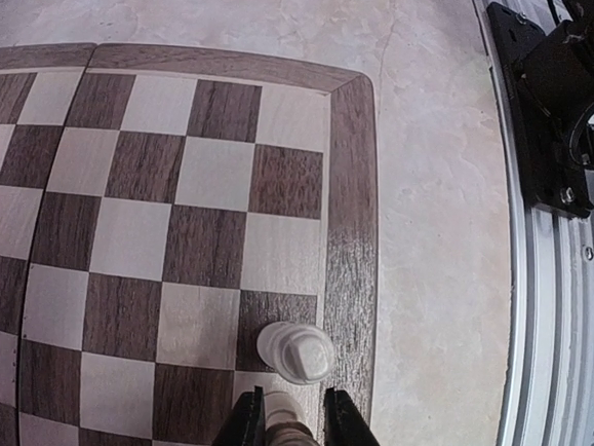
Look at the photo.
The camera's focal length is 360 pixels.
Prompt: Using depth, how far is point (156,218) from point (491,163)?
Response: 199 mm.

Prompt: Which is farther from the spot the photo was taken from, point (487,70) or point (156,218)?
Response: Point (487,70).

Prompt: Say how much deeper point (457,329) sits than point (92,402).
Response: 64 mm.

